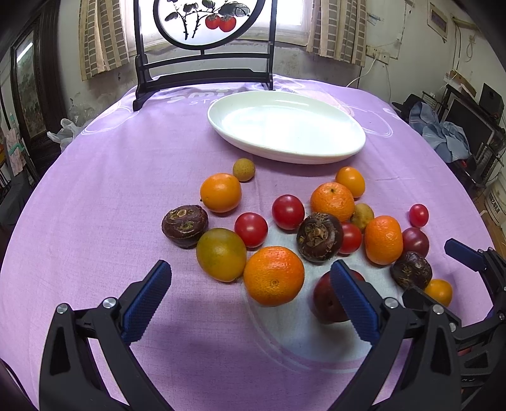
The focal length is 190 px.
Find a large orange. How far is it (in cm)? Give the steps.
Location: (273, 274)
Opposite edges: (243, 276), (304, 276)
Size in pixels = 304 - 243 = 61 px
True size ≈ 4.2 cm
Depth = focal length × true size / size in pixels = 190 × 4.2 / 61 = 13.1 cm
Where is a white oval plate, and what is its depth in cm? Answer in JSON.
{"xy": [281, 126], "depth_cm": 30.3}
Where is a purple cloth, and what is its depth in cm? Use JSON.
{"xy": [87, 236], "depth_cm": 15.7}
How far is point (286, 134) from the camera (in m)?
0.285
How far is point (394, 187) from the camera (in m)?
0.230
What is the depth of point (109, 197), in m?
0.193
